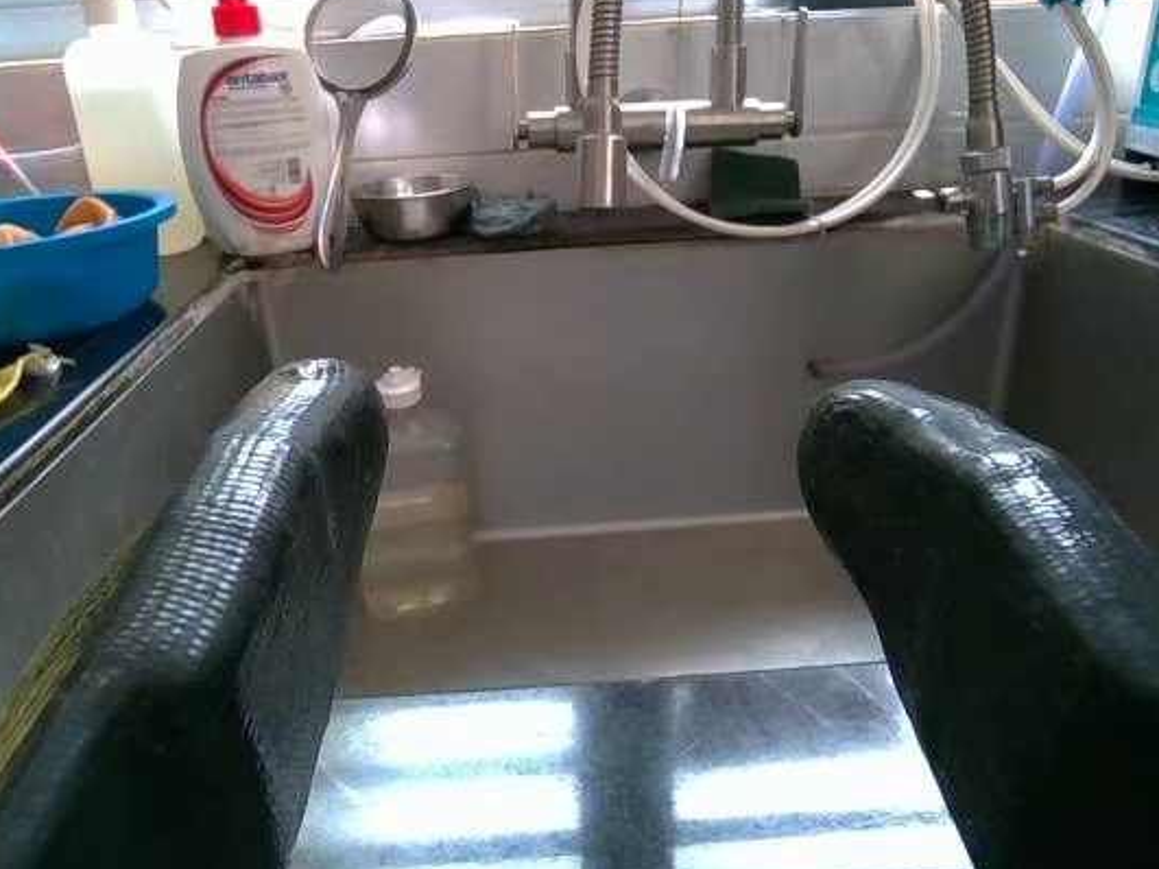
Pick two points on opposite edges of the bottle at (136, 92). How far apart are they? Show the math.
Real size ≈ 7.0 cm
Opposite edges: (72, 102), (176, 87)
Apparent size = √((176 − 72)² + (102 − 87)²) = 105 px
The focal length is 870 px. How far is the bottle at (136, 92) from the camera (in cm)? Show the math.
Distance from the camera = focal length × real size ÷ apparent size = 870 × 7.0 ÷ 105 = 58.0 cm
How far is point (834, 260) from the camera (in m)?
0.589
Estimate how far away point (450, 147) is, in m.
0.610
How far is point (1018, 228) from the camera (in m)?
0.461
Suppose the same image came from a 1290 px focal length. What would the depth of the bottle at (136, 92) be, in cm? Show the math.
Distance from the camera = focal length × real size ÷ apparent size = 1290 × 7.0 ÷ 105 = 86.0 cm
